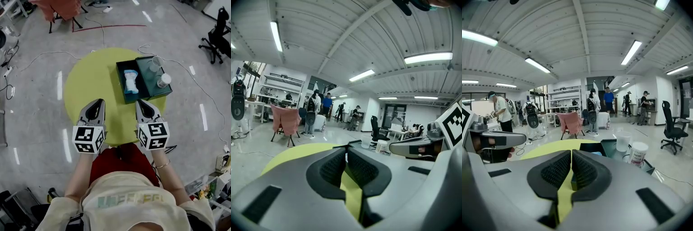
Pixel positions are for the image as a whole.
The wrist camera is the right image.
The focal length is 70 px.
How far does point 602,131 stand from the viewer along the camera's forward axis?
264.3cm

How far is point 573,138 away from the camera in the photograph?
221.3cm

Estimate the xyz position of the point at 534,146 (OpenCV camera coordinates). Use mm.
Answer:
(-1262, 902, 1690)

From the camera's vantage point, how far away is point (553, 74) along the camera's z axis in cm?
346.6

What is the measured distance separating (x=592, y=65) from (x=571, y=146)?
3.791 meters

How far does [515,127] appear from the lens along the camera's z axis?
3448mm

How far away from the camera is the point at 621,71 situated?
323.1 cm

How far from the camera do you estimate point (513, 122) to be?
371.8cm

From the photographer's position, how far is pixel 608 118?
266.7 cm

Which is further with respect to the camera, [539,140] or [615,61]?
[615,61]

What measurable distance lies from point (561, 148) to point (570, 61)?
3421mm

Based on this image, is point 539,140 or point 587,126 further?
point 587,126

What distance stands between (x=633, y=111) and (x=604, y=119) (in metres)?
3.029

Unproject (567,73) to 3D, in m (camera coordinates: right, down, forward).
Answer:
(-0.572, -2.510, 3.725)

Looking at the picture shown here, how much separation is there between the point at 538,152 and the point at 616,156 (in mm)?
437

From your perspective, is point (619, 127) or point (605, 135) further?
point (619, 127)

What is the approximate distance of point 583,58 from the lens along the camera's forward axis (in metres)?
2.458
